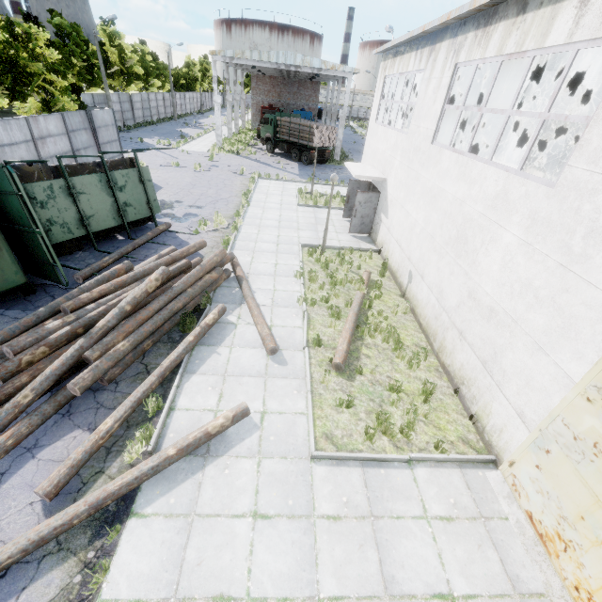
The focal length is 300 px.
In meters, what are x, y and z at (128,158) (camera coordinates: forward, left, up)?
(12.75, 7.31, 6.04)

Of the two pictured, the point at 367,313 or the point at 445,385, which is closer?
the point at 445,385

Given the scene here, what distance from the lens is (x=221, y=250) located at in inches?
416

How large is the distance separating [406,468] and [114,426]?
18.8 ft

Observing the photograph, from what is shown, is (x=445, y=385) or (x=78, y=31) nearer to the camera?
(x=445, y=385)

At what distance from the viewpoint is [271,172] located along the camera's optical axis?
2594cm

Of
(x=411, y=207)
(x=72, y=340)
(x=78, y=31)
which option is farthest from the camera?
(x=78, y=31)

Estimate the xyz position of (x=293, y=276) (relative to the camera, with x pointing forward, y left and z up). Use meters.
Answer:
(11.70, 0.31, 0.97)

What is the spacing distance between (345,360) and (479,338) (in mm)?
3152

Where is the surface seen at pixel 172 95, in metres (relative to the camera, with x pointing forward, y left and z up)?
(48.31, 20.61, 32.99)

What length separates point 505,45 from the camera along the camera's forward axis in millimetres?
6660

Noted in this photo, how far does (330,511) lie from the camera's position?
519 cm

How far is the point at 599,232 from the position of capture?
443 cm

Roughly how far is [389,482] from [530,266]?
482 centimetres

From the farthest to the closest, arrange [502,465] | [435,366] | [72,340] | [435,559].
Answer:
[435,366] > [72,340] > [502,465] > [435,559]

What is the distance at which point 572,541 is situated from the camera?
177 inches

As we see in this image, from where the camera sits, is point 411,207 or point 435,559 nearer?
point 435,559

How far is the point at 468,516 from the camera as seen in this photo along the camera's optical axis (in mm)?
5332

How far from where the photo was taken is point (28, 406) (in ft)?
19.1

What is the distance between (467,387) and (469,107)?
284 inches

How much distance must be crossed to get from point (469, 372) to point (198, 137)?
136 ft

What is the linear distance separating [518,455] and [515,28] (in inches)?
342

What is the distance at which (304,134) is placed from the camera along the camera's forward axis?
28578 millimetres
